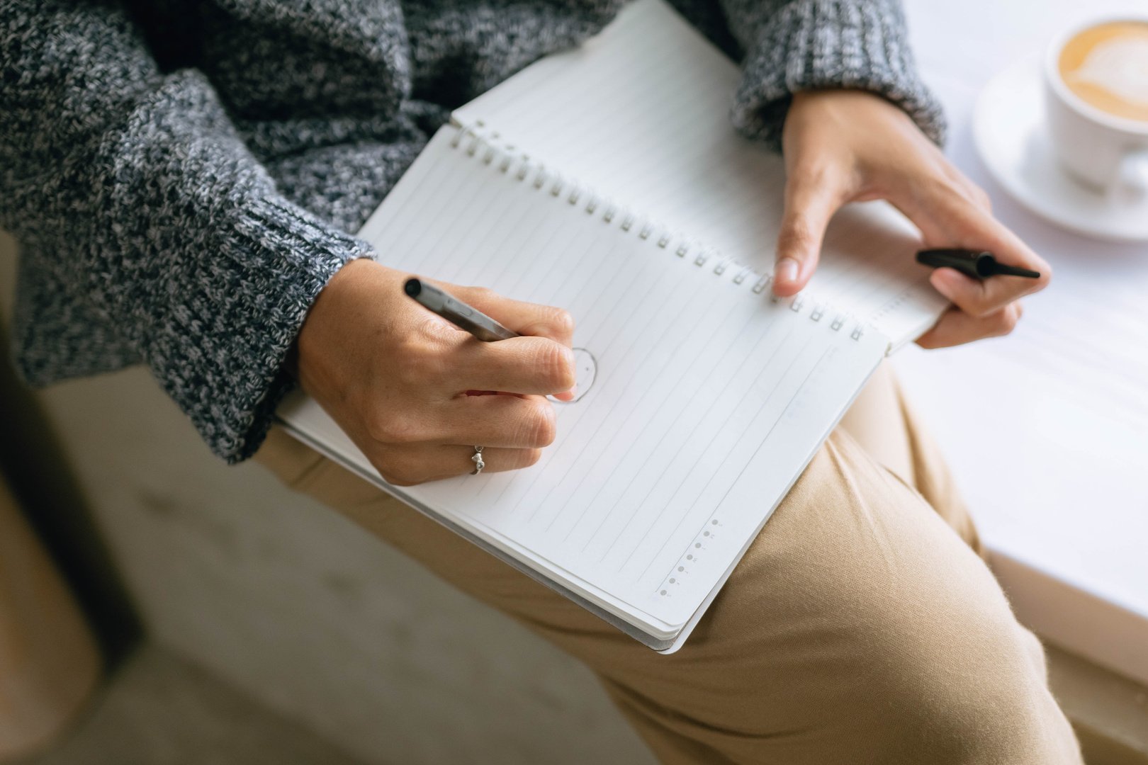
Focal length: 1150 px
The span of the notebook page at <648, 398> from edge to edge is 15.3 cm.
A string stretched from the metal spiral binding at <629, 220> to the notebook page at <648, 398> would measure 8.2 cm.
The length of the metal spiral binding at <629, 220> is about 19.6 cm.
